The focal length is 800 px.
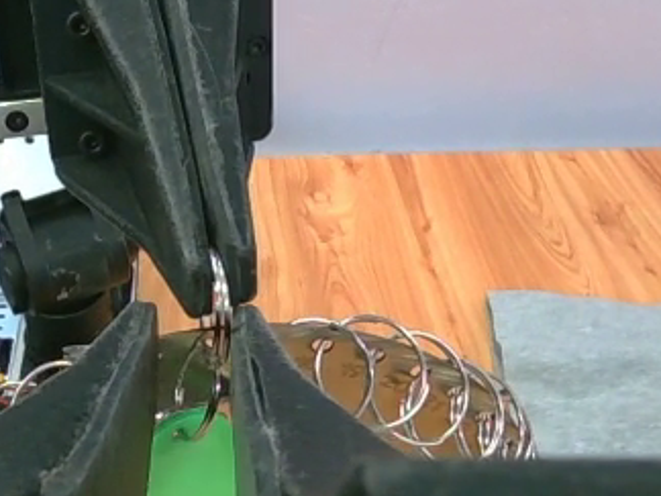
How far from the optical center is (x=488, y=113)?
0.873m

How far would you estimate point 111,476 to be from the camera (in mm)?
85

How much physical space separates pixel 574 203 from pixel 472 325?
203mm

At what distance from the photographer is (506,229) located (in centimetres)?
74.1

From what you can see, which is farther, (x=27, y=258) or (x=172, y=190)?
(x=27, y=258)

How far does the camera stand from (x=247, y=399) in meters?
0.098

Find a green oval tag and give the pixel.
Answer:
[194, 458]

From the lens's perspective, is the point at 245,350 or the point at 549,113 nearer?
the point at 245,350

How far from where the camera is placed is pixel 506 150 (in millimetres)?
908

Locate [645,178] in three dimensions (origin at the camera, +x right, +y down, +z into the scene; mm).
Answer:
(306, -69, 821)

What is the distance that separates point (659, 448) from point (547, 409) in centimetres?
7.1

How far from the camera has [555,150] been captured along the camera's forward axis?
0.917 m

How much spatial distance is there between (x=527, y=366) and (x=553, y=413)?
38 millimetres

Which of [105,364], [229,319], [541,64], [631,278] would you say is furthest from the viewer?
[541,64]

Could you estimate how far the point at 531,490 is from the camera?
0.114ft

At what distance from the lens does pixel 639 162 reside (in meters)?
0.841

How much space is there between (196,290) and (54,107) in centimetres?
7.3

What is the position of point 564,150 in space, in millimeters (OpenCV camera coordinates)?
(236, -101, 847)
